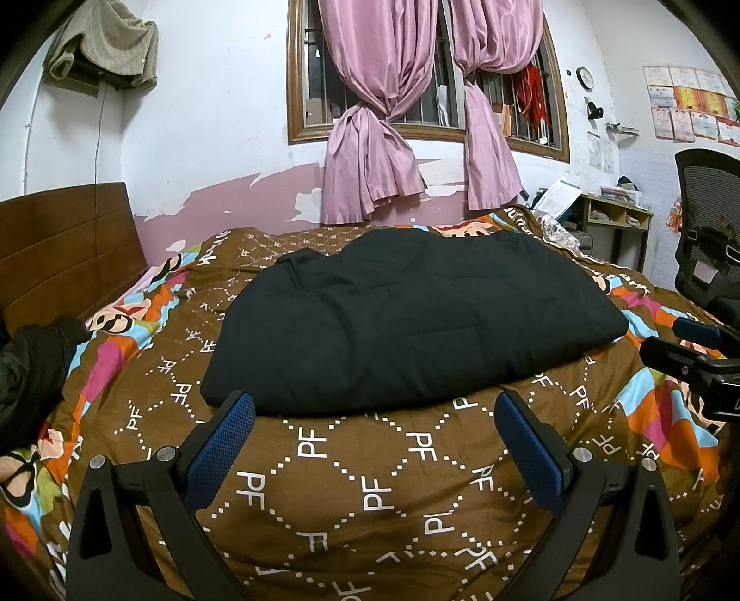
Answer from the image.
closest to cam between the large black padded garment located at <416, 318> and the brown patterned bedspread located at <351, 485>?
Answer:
brown patterned bedspread
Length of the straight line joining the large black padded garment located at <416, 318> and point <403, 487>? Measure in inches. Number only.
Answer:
6.2
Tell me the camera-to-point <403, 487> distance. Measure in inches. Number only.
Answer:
7.9
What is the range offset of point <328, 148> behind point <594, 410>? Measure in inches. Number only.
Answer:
30.8
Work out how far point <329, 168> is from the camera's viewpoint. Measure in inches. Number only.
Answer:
42.3
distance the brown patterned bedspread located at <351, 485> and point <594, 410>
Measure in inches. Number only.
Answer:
11.5
